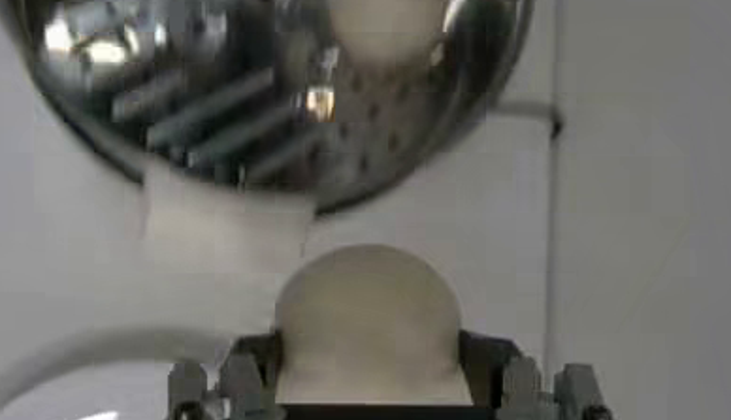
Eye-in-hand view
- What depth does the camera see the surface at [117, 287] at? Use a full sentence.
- In this image, the depth of the surface at [117, 287] is roughly 42.9 centimeters.
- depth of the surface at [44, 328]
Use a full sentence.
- From the look of it, the surface at [44, 328] is 41.6 centimeters from the camera.
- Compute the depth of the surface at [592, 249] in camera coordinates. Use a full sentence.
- The surface at [592, 249] is at a depth of 44.4 centimeters.
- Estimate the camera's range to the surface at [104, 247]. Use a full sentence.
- Along the camera's viewing axis, the surface at [104, 247] is 43.3 centimeters out.
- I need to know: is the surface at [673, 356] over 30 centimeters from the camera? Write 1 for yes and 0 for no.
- 1
